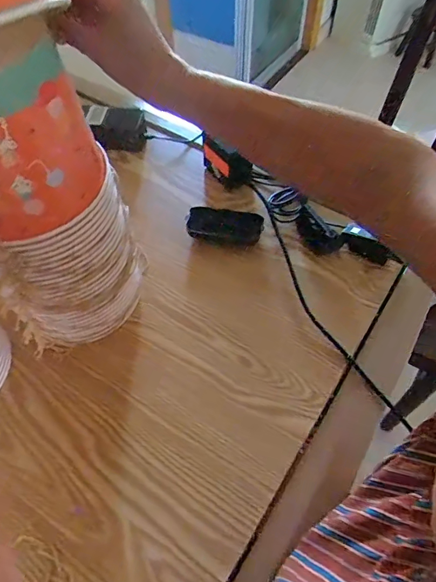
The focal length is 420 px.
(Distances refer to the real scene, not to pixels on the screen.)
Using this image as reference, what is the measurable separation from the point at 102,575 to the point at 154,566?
49 mm

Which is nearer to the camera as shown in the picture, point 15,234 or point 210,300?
point 15,234

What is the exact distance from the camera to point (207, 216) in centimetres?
62.7

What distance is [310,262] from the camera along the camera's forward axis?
23.79 inches

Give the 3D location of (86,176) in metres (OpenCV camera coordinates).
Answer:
(-0.117, -0.101, 0.374)

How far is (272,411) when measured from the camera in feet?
1.617

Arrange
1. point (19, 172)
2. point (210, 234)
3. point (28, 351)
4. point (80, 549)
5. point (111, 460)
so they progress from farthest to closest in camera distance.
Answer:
point (210, 234), point (28, 351), point (111, 460), point (80, 549), point (19, 172)

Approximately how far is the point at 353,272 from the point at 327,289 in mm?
42

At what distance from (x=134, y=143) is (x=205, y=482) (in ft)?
1.805

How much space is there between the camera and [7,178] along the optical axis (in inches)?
12.83

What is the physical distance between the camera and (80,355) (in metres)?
0.526

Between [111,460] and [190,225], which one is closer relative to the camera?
[111,460]

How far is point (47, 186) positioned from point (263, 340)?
31.3 centimetres

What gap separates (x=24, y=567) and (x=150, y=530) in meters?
0.121

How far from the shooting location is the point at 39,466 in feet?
1.507

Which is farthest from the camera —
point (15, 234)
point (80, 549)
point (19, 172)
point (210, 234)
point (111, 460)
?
point (210, 234)

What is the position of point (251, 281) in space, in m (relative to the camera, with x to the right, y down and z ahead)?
(0.047, -0.014, 0.587)

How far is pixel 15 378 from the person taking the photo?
506 mm

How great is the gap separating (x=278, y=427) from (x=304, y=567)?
0.459ft

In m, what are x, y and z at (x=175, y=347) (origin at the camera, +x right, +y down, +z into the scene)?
(-0.054, 0.071, 0.535)

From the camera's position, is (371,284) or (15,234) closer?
(15,234)

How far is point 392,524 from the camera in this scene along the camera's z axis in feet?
1.048

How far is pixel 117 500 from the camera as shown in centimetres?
44.2
